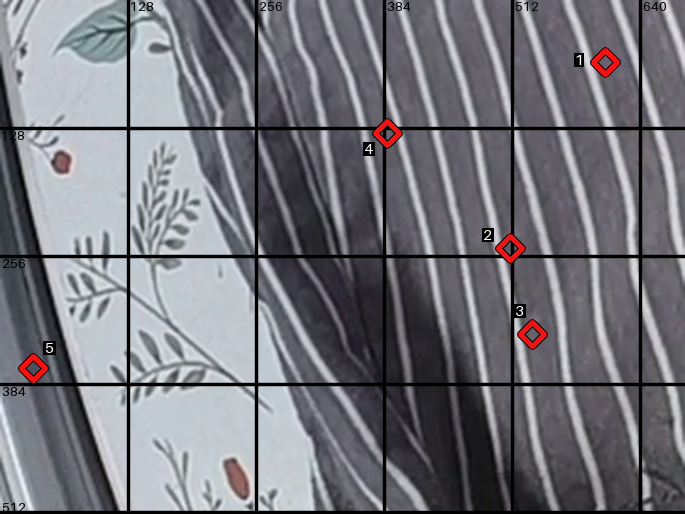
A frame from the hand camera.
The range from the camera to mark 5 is 22cm.
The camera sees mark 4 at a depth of 13cm.
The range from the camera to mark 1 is 11cm.
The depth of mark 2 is 12cm.
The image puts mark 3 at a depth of 11cm.
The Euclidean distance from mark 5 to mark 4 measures 14cm.
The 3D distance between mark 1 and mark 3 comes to 4cm.
